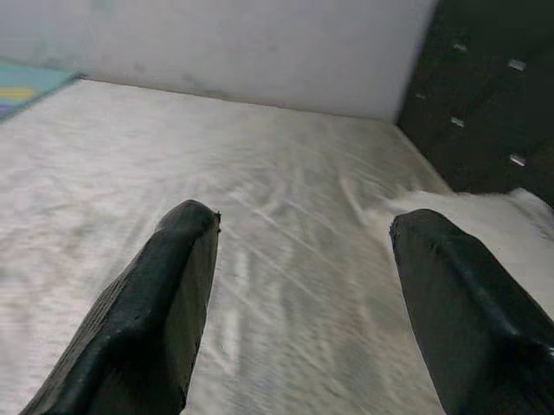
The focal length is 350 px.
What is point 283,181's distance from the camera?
894mm

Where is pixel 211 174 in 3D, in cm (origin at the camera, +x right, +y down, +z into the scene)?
(-15.9, -7.6, 86.9)

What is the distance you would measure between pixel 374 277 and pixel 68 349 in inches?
25.42

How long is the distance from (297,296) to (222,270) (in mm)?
134

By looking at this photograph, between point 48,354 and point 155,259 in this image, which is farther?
point 48,354

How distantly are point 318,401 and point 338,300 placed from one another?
0.180 m

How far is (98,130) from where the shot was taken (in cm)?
98.1

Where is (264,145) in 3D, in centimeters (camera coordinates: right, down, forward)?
(-3.6, -17.7, 105.5)

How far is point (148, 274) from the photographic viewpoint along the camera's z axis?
0.064 metres

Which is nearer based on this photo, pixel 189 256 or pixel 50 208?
pixel 189 256

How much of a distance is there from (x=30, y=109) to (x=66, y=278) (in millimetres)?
739

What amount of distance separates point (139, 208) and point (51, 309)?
0.261 m

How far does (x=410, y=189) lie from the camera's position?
0.962 metres

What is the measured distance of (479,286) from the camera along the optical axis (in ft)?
0.215

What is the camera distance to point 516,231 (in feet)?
1.802

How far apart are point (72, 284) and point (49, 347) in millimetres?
107

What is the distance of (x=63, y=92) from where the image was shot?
1168 mm

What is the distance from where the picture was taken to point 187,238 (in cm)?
7.5

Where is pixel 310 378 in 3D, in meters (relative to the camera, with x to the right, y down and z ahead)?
(0.045, 0.230, 0.469)

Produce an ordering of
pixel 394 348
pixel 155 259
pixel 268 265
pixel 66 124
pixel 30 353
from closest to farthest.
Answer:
pixel 155 259 < pixel 30 353 < pixel 394 348 < pixel 268 265 < pixel 66 124

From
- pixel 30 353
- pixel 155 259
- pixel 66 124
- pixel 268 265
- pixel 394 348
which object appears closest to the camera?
pixel 155 259

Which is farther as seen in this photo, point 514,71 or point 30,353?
point 514,71

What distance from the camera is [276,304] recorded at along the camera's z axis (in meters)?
0.564
